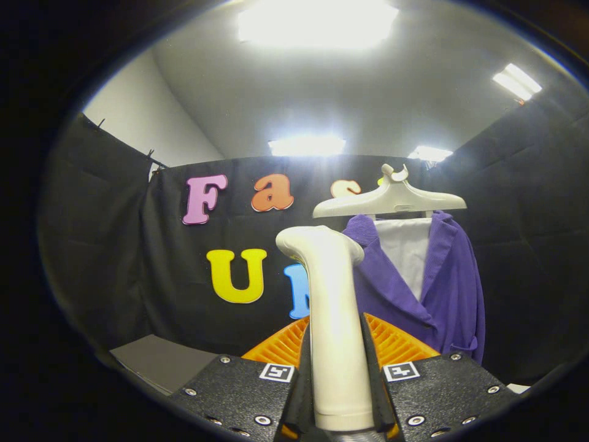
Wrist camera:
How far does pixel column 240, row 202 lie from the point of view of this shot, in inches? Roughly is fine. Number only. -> 42
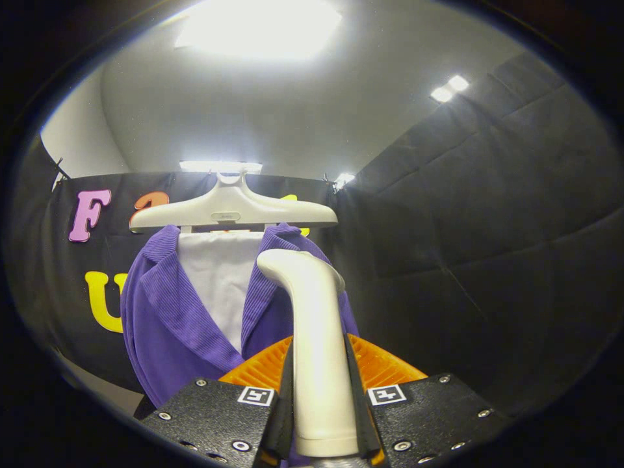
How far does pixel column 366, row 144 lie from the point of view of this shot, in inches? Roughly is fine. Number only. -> 109
